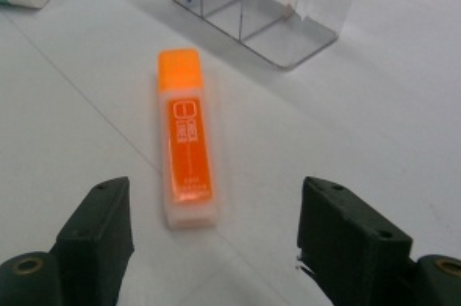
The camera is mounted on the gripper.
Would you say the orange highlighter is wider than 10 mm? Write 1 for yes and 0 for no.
1
